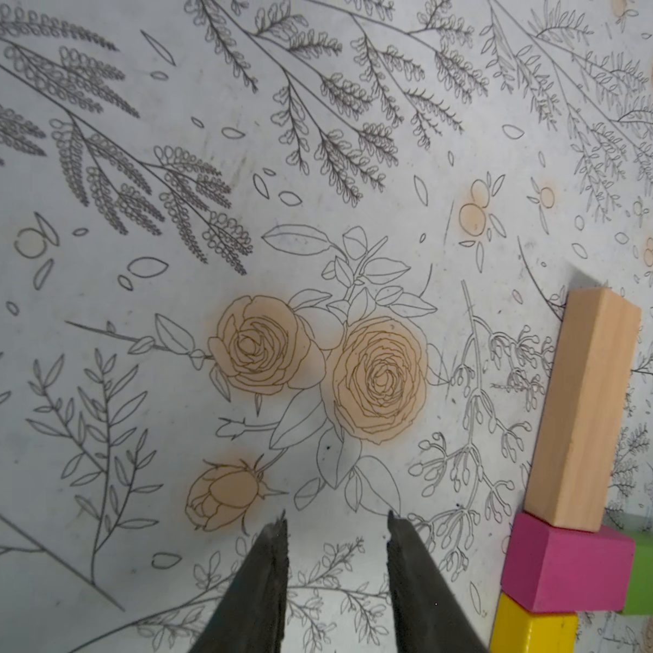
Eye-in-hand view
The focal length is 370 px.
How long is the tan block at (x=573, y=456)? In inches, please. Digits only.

3.4

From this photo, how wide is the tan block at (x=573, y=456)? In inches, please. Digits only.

1.2

